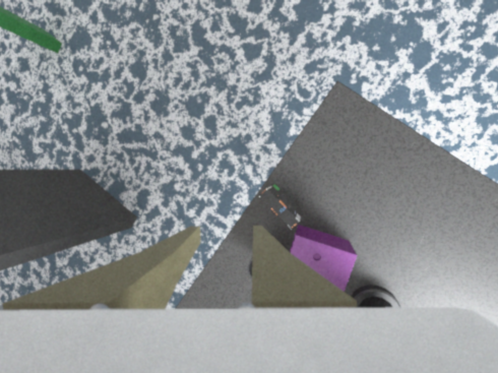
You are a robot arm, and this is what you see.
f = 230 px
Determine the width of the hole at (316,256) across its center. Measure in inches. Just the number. 0.5
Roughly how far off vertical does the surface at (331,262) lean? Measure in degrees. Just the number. 90
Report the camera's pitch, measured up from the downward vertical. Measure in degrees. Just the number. 16
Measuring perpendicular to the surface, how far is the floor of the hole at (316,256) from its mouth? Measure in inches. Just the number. 0.3
